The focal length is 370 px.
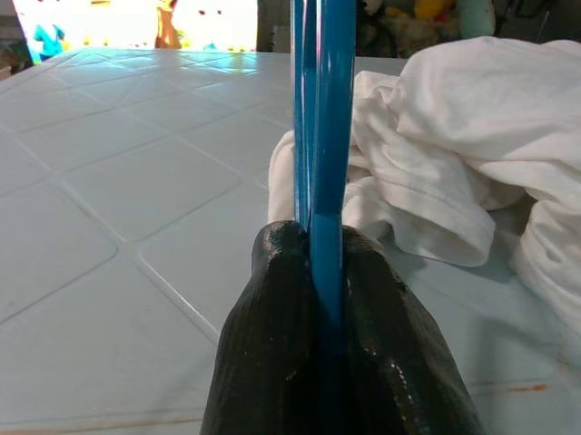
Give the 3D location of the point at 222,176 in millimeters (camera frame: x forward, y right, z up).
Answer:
(285, -54, 31)

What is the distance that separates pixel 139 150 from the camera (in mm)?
316

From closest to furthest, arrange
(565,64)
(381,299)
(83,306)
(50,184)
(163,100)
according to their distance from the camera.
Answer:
(381,299), (83,306), (565,64), (50,184), (163,100)

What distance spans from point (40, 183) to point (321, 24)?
0.266 m

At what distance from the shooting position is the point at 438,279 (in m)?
0.196

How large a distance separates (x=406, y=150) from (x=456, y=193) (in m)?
0.037

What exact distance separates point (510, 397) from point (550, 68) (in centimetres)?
18.1

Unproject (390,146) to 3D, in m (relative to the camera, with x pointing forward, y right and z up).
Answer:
(0.217, 0.057, 0.041)

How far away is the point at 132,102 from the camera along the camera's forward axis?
0.429m

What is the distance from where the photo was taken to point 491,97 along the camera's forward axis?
21.5 cm

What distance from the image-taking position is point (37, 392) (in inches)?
5.30

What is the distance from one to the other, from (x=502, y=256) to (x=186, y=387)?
181 millimetres

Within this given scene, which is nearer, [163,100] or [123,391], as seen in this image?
[123,391]

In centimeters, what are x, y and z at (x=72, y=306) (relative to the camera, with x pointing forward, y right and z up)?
(16.9, -10.1, -4.1)

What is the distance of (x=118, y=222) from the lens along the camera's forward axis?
8.90 inches

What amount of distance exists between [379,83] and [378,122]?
0.050 meters

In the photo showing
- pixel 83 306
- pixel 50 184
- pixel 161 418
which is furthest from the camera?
pixel 50 184

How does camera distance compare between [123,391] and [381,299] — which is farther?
[123,391]

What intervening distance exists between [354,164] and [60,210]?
186mm

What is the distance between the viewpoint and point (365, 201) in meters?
0.202

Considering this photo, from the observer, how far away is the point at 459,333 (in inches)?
6.66

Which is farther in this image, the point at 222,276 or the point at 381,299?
the point at 222,276

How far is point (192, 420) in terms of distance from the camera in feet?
0.429
